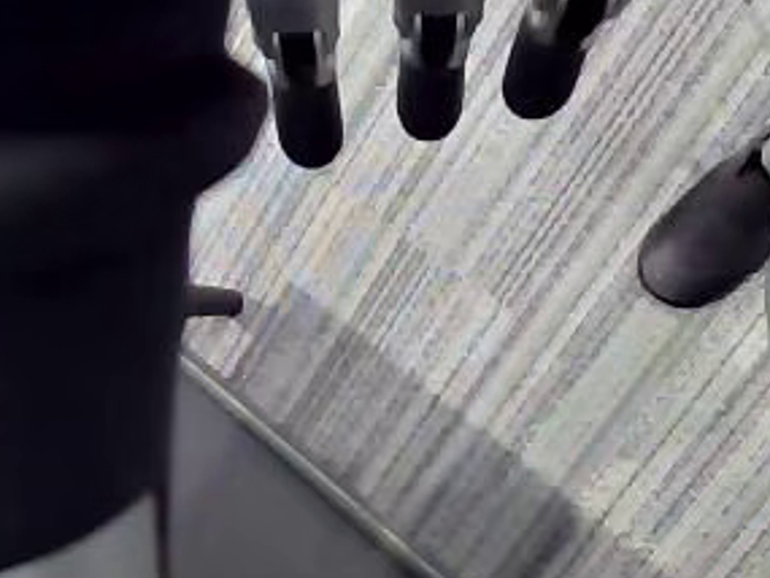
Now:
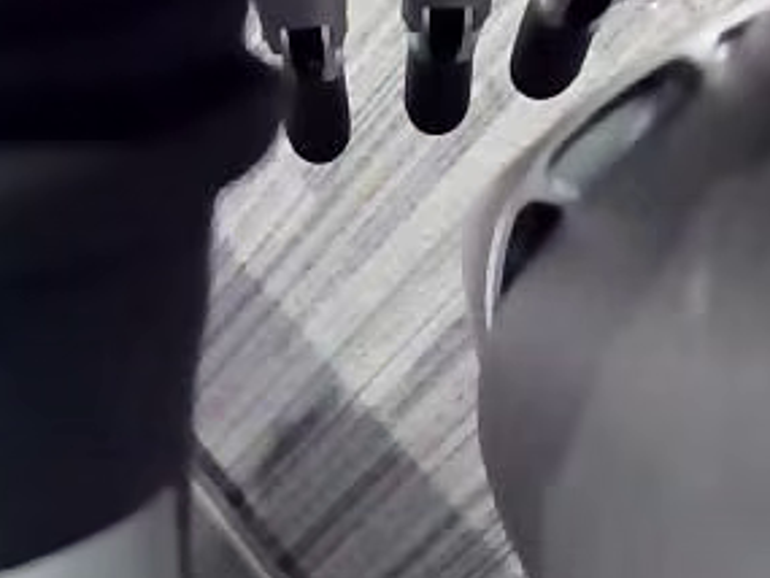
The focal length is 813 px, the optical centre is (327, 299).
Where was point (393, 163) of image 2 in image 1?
[603, 265]
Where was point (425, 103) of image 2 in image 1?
on the gripper
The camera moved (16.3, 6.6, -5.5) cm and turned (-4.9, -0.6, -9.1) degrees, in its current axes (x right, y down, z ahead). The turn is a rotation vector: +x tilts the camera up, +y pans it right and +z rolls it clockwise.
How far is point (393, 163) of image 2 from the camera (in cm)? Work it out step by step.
Same point in image 1: (603, 265)
Lens distortion: small
Without the rotation = (603, 265) rotated by (4.9, 0.6, 9.1) degrees = (621, 240)
Shift in x = 621 - 393 = 228 px
Pixels from centre = 621 - 327 = 294 px
Depth = (focal length * move right - pixels from centre * move ahead) / shift = (813 * 16.3 - 294 * (-5.5)) / 228 = (13251.9 - (-1617)) / 228 = 14868.9 / 228 = 65.2 cm
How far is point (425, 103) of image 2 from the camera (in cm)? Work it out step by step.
Same point in image 1: it moves with the camera, so can't triangulate
Depth ~ 19.0 cm
